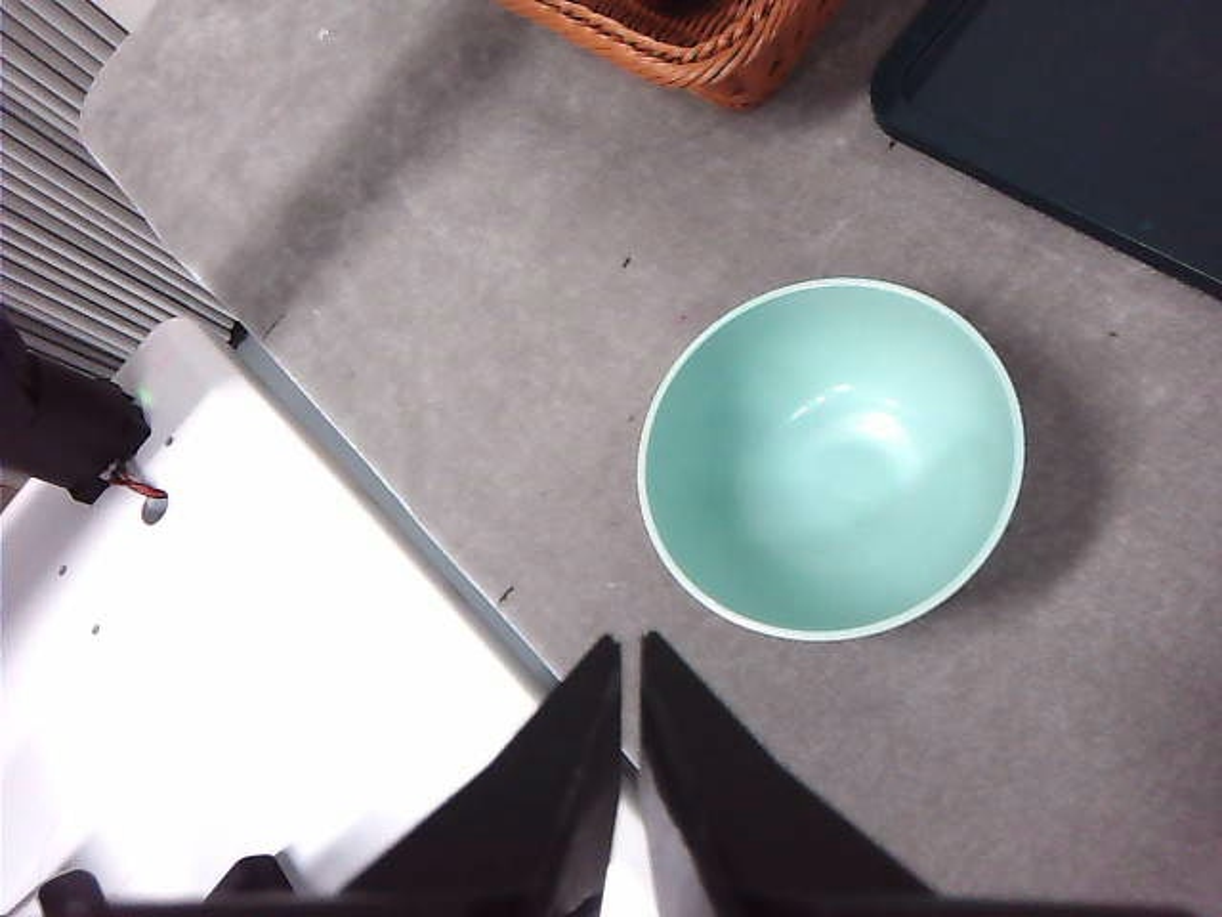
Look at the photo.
width of the teal bowl seen at (829,467):
0.117 m.
distance camera to the teal bowl seen at (829,467):
0.322 m.
